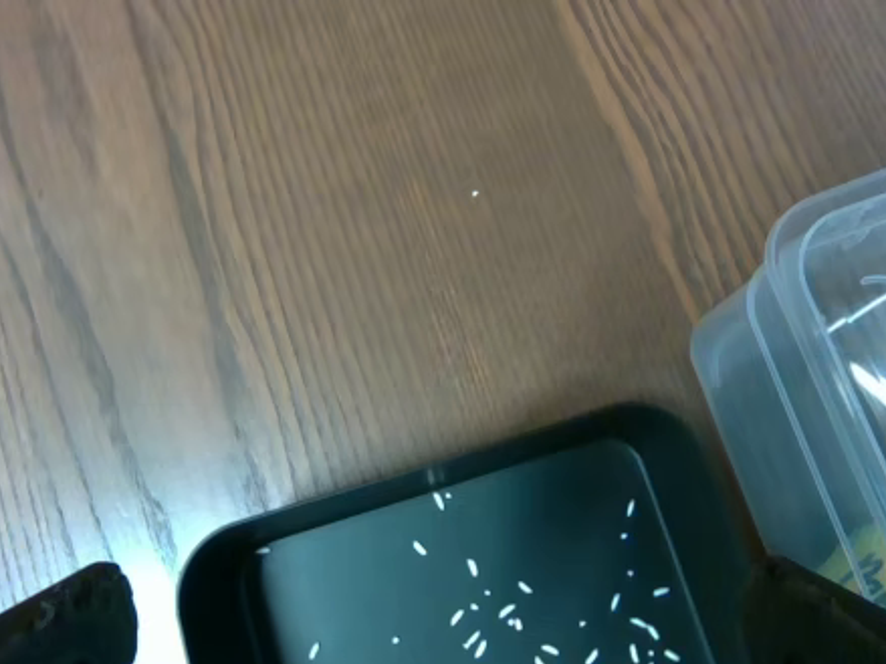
[request] remaining fingertip advance to the black tray near (327, 586) in cm?
[reply] 12.2 cm
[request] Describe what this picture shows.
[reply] A wooden table seen from above holds a black tray scattered with small white grains, next to a clear plastic container, with dark gripper tips at the lower edges.
[request] Camera view: the black tray near (327, 586) left or right of the gripper?
[reply] left
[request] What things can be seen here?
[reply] Wooden table, black tray, white grains, clear plastic container, dark gripper tips
